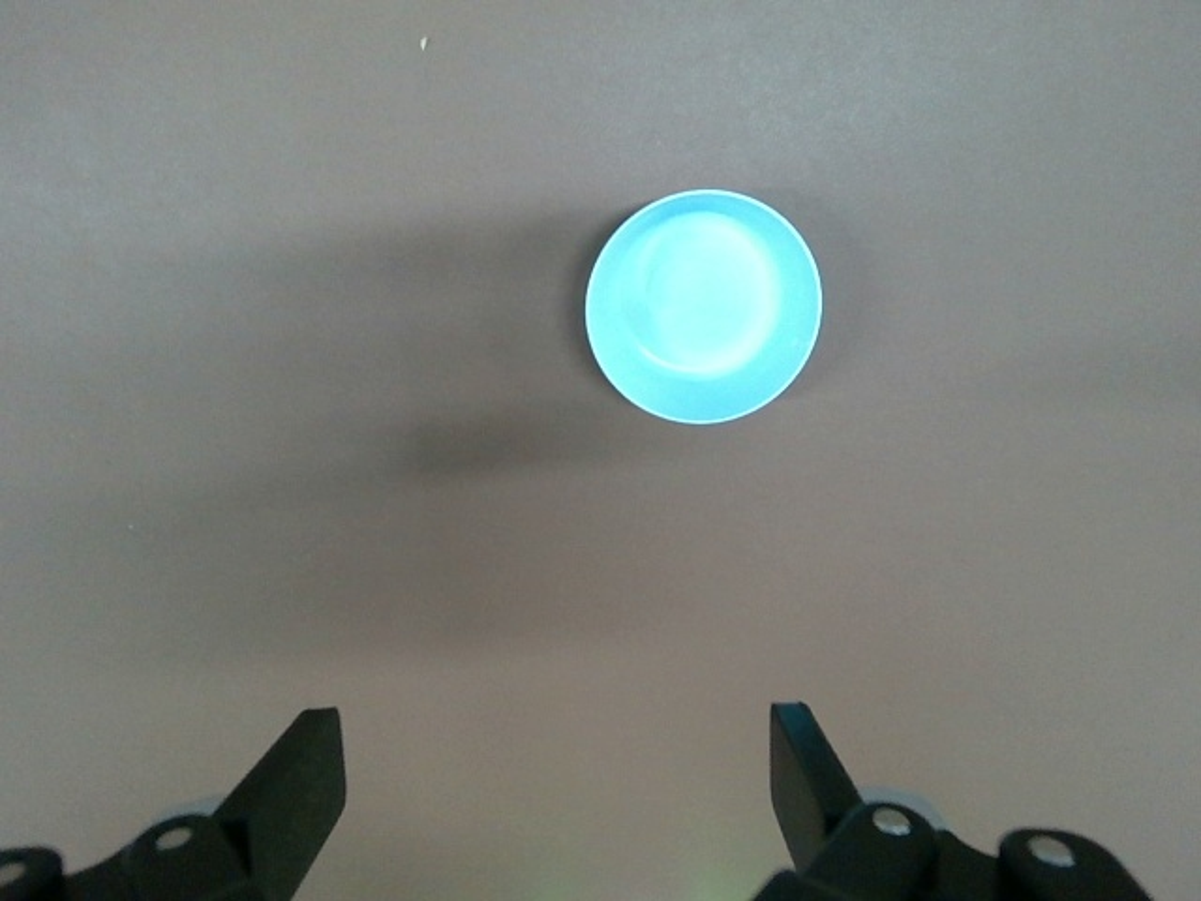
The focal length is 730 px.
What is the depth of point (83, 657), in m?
0.527
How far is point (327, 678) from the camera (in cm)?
52.1
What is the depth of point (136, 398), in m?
0.452
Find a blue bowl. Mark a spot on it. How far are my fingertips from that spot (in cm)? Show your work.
Where the fingertips would meet: pixel (557, 717), depth ≈ 16.4 cm
Blue bowl: pixel (702, 314), depth ≈ 41.3 cm
Ahead = object depth - fingertip depth = 41.3 - 16.4 = 24.9 cm
Right of the fingertips ≈ 6.6 cm
Down from the fingertips ≈ -13.9 cm
Distance = sqrt(ahead^2 + right^2 + down^2) = sqrt(24.9^2 + 6.6^2 + (-13.9)^2) = 29.3 cm
